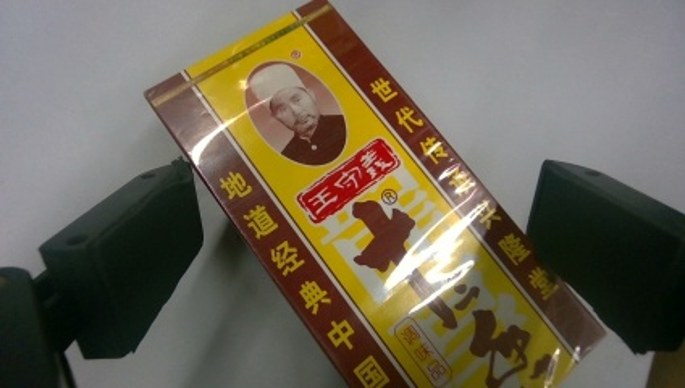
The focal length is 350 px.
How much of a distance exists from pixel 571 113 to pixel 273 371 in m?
0.139

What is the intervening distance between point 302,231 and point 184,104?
0.148 feet

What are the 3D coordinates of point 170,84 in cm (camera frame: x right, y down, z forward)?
(-4.4, -2.8, 9.1)

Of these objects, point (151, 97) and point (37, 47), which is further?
point (37, 47)

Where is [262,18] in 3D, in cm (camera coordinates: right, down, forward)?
(-2.9, -6.4, 12.7)

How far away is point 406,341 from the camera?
8.1cm

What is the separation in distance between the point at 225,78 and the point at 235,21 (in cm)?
4.5

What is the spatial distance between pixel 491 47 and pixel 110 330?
0.489 ft

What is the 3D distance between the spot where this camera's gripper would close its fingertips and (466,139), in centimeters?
4.4

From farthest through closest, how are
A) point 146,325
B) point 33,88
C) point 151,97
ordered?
1. point 33,88
2. point 151,97
3. point 146,325

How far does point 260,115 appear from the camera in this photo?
0.091 metres

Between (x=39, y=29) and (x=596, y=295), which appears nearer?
(x=596, y=295)

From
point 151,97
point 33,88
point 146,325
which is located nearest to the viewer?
point 146,325

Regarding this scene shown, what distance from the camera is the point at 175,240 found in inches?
2.92

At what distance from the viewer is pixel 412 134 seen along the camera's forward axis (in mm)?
95

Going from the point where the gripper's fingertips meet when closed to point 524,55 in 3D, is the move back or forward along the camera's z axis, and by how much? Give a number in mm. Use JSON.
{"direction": "forward", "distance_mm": 26}

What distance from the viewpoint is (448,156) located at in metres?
0.094

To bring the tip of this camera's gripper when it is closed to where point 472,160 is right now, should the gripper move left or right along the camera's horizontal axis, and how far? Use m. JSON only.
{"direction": "right", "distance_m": 0.035}

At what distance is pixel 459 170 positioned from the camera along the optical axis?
0.307 feet

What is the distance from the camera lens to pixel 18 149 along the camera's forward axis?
104 millimetres

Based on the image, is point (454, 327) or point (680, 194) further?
point (680, 194)

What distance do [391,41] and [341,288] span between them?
0.096 m

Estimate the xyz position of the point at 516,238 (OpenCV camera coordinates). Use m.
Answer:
(0.045, 0.012, 0.090)

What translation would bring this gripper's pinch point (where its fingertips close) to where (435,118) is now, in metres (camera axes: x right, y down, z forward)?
(0.023, -0.033, 0.013)

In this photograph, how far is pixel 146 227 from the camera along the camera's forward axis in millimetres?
66

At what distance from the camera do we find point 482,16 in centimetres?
14.0

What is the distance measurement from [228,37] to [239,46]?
0.108 ft
